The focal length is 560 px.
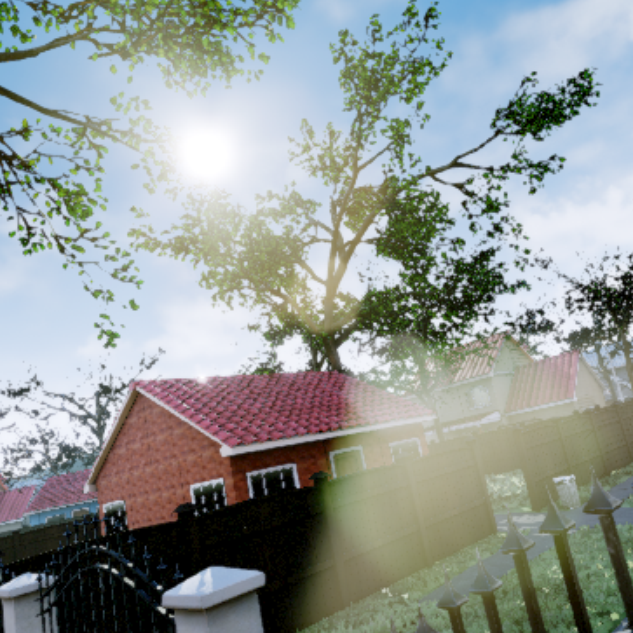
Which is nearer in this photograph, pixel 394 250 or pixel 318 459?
pixel 318 459

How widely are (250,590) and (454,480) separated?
11.8 m

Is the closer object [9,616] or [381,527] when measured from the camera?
[9,616]

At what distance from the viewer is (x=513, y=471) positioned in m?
28.5

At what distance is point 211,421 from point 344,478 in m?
7.99

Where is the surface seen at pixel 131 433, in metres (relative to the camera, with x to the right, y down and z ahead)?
(-7.07, 4.57, 22.00)

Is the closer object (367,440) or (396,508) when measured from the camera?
(396,508)

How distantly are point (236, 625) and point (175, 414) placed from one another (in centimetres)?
1659

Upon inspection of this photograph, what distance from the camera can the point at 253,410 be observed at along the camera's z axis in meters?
19.9

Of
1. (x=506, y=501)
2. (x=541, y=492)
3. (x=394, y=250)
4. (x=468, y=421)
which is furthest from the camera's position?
(x=468, y=421)

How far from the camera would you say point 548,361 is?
40.8m

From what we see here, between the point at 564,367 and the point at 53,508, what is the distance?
50212mm

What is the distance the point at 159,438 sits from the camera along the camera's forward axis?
67.0 ft

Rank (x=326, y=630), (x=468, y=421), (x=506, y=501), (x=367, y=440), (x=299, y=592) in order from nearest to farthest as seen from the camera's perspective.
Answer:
(x=326, y=630) → (x=299, y=592) → (x=506, y=501) → (x=367, y=440) → (x=468, y=421)

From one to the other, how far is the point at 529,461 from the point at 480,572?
16.5 meters

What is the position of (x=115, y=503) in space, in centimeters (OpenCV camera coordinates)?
(-796, 754, 2277)

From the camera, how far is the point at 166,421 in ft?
65.9

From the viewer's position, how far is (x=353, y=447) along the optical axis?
20803 millimetres

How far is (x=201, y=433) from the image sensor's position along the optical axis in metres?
18.4

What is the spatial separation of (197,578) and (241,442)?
13873 mm

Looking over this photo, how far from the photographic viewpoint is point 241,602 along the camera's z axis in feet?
10.5

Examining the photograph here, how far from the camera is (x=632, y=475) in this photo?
1959cm

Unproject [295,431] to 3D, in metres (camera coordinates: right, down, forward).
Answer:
(-0.66, 3.93, 18.83)
